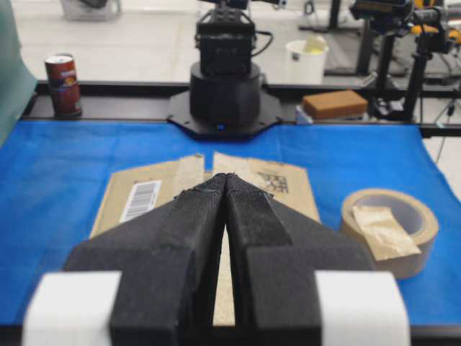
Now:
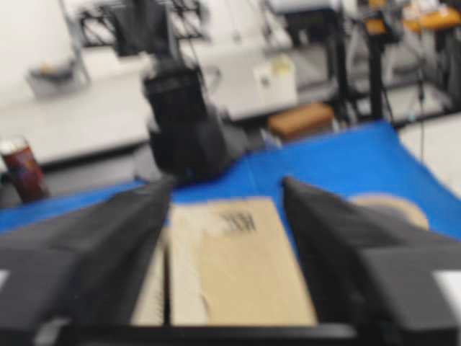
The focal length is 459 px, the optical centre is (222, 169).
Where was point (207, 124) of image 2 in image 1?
[248, 86]
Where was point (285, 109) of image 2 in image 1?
[321, 90]
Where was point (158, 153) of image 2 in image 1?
[194, 101]
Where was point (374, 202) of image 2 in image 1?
[391, 196]
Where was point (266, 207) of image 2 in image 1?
[300, 176]
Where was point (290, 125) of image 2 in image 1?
[324, 107]
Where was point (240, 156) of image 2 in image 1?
[270, 124]
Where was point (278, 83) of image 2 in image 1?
[307, 62]
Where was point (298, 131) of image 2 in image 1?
[330, 114]
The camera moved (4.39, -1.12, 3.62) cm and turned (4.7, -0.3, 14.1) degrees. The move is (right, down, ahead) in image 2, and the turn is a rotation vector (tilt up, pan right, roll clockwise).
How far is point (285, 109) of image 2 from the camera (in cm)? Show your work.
Same point in image 1: (321, 90)
Lens distortion: small
Without the rotation = (321, 90) rotated by (-4.7, 0.3, -14.1) degrees = (305, 106)
Disparity in x = 305 − 285 = 20 px
Pixels from centre = 305 − 222 = 83 px
Depth = (focal length × move right − pixels from centre × move ahead) ÷ disparity = (459 × 4.39 − 83 × 3.62) ÷ 20 = (2015.01 − 300.46) ÷ 20 = 1714.55 ÷ 20 = 85.7 cm
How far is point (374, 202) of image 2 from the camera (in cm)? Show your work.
Same point in image 1: (391, 196)
Lens distortion: small
Without the rotation = (391, 196) rotated by (-4.7, 0.3, -14.1) degrees = (401, 191)
Disparity in x = 401 − 374 = 27 px
Pixels from centre = 401 − 222 = 179 px
Depth = (focal length × move right − pixels from centre × move ahead) ÷ disparity = (459 × 4.39 − 179 × 3.62) ÷ 27 = (2015.01 − 647.98) ÷ 27 = 1367.03 ÷ 27 = 50.6 cm
